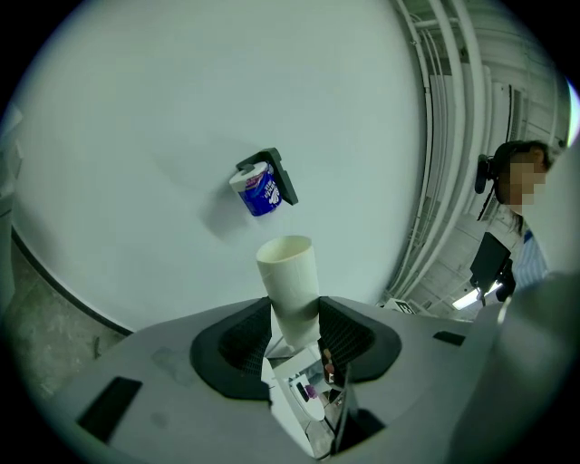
So how far away from us is the point at (396,272) in this picture? Answer in a sentence.
The camera is separated from the point at (396,272) by 252.9 cm.

Seen from the camera, which is farther off, the point at (187,191) or the bare white tube at (290,273)? Answer in a sentence.
Between the point at (187,191) and the bare white tube at (290,273), the more distant from the lens is the point at (187,191).

Say how far the point at (401,194) is from the bare white tube at (290,273). Answer in a sentence.
A straight line from the point at (401,194) to the bare white tube at (290,273) would be 130.8 cm long.

which one is more distant the point at (357,237) or the point at (256,182)
Answer in a sentence.
Of the point at (357,237) and the point at (256,182), the more distant from the viewpoint is the point at (357,237).

Is the point at (299,241) less than 6 cm out from the lens?
Nope

